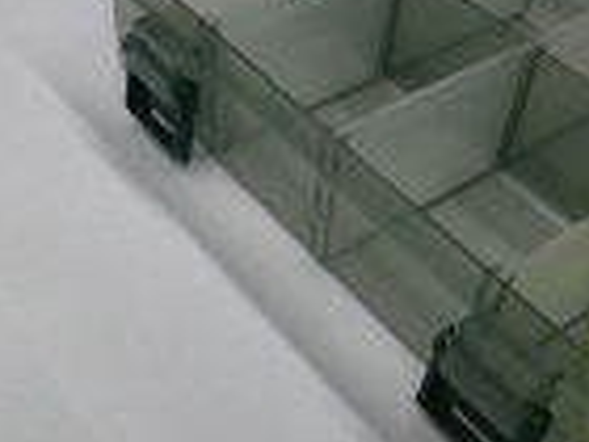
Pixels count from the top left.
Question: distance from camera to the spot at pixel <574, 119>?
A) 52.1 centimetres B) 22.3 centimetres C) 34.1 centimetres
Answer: B) 22.3 centimetres

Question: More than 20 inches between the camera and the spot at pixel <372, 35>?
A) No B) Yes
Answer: A) No

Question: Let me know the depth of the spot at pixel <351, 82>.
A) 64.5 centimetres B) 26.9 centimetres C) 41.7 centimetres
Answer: B) 26.9 centimetres

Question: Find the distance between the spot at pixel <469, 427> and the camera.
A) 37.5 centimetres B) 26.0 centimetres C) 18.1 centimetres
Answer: C) 18.1 centimetres

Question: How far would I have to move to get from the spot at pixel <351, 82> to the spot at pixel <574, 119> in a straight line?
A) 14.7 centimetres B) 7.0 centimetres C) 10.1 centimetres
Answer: B) 7.0 centimetres

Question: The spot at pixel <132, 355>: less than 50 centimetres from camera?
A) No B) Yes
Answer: B) Yes

